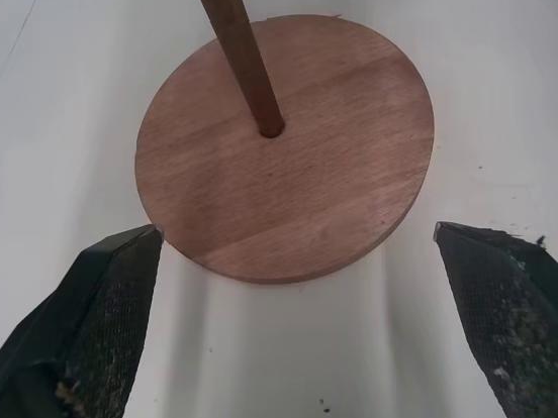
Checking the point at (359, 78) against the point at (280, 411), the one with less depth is the point at (280, 411).
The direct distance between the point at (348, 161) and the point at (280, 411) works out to 10.3 cm.
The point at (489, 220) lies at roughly 15.9 cm from the camera.
